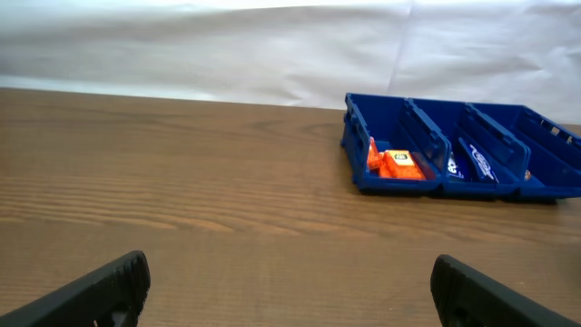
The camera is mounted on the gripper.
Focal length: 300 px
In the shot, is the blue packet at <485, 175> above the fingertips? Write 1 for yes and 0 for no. 1
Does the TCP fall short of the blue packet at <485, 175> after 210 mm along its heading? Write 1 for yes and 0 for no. 1
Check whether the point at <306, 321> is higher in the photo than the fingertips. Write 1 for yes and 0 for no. 0
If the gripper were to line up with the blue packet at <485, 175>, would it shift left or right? right
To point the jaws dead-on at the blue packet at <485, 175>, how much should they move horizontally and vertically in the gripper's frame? 240 mm to the right / 106 mm down
